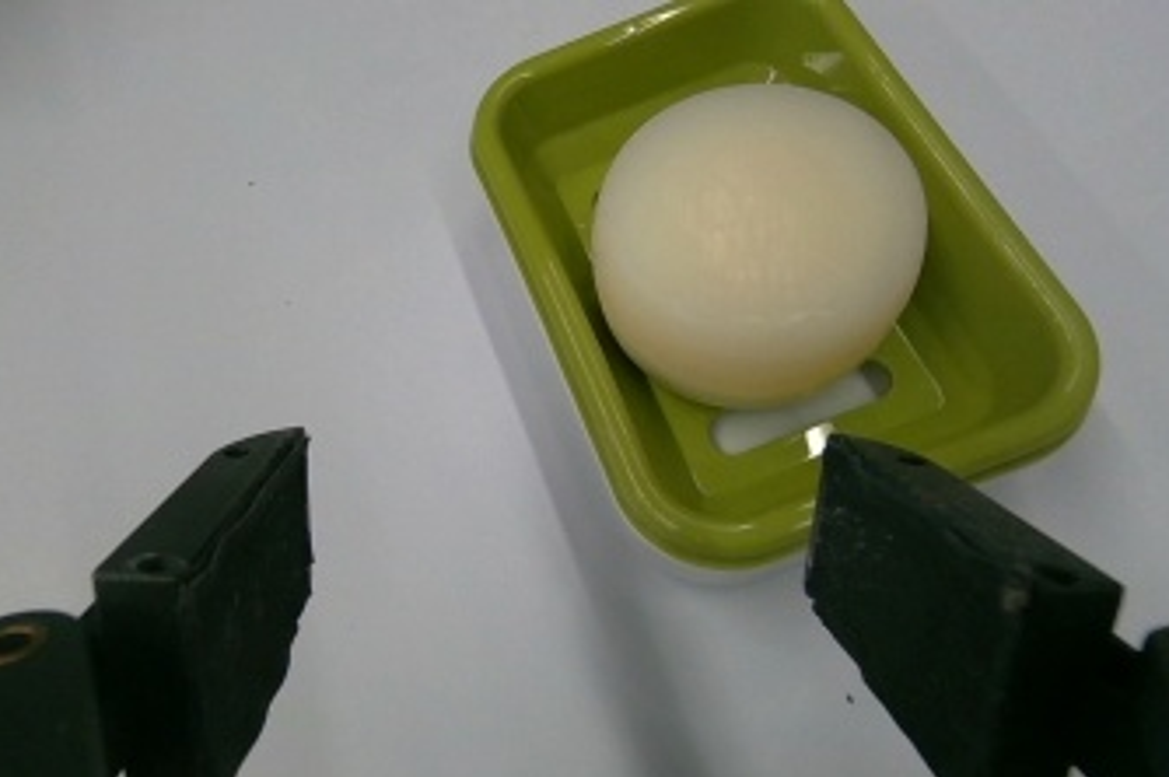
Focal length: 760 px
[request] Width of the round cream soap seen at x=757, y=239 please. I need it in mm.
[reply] 66
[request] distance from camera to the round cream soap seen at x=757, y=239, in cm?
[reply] 14.3
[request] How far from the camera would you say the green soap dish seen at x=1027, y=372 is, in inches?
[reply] 5.9
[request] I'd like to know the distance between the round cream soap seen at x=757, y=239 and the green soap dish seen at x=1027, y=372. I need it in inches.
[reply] 2.4
